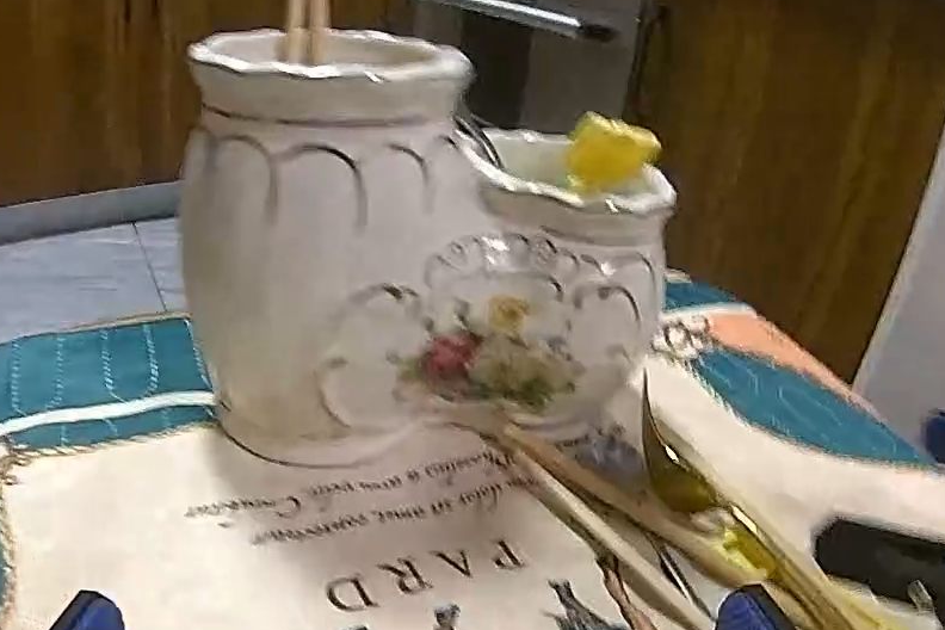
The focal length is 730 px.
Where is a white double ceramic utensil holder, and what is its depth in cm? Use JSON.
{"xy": [372, 279], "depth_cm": 20.3}
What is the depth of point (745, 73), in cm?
61.7
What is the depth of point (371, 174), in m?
0.190
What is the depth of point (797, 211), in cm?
60.6
